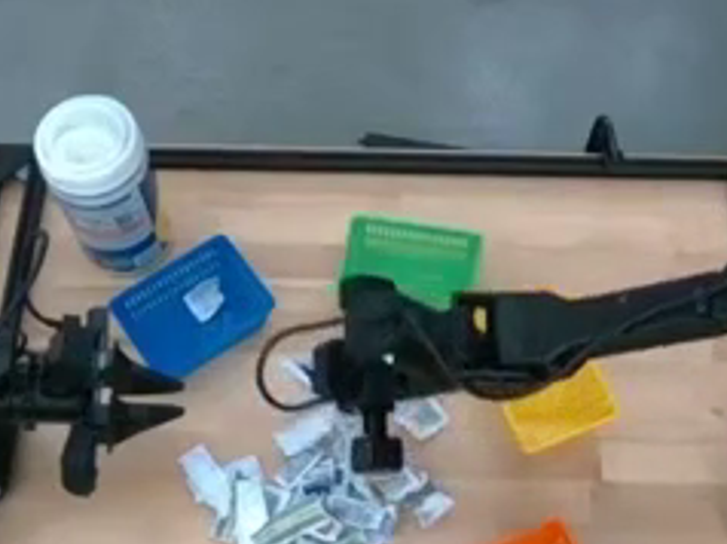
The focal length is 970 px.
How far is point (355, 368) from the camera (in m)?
0.854
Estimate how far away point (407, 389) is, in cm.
86.3
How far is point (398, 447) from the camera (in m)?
0.911
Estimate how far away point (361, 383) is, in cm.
85.4
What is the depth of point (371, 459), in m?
0.882
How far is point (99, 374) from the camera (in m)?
0.938
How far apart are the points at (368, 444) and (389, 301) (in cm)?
16.0
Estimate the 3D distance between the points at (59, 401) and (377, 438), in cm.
29.0
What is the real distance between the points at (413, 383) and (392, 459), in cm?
8.9
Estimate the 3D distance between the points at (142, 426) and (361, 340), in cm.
26.4
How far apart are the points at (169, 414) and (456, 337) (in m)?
0.299
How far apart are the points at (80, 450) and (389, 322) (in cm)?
30.0
